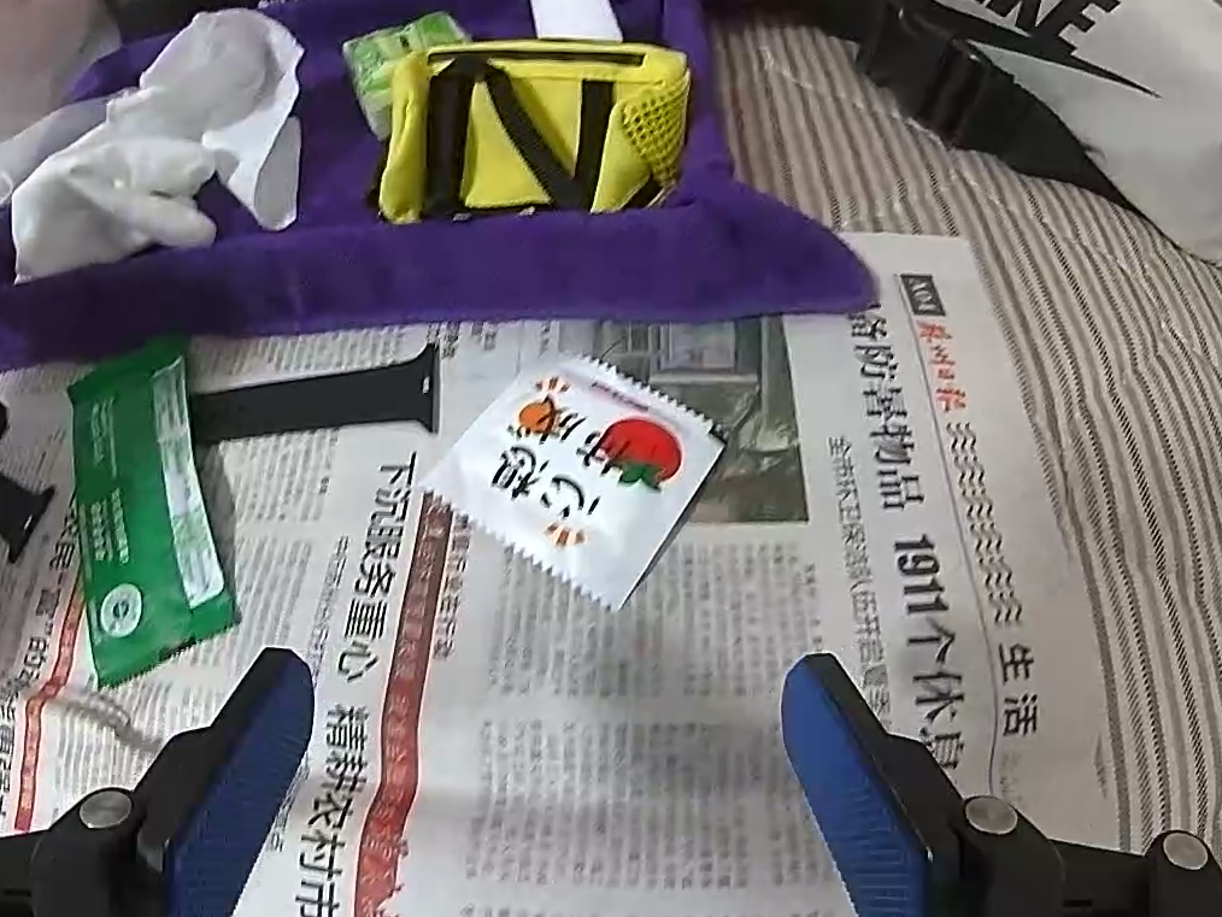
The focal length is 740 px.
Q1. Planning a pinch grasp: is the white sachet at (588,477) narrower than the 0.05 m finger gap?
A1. No.

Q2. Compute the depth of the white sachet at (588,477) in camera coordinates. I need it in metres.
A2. About 0.201 m.

